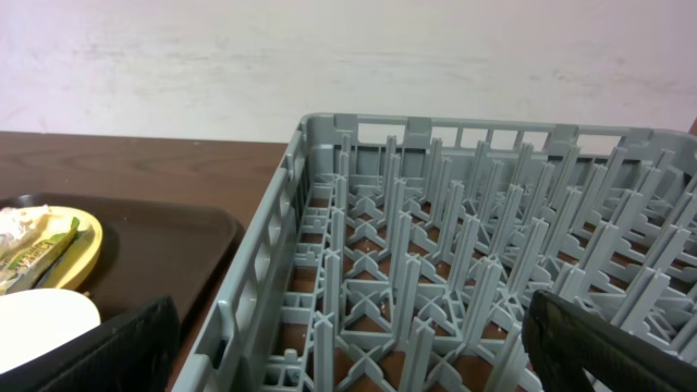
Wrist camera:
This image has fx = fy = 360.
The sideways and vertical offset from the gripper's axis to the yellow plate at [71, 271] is 25 cm to the left and 12 cm down.
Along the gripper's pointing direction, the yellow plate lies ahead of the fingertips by 18 cm.
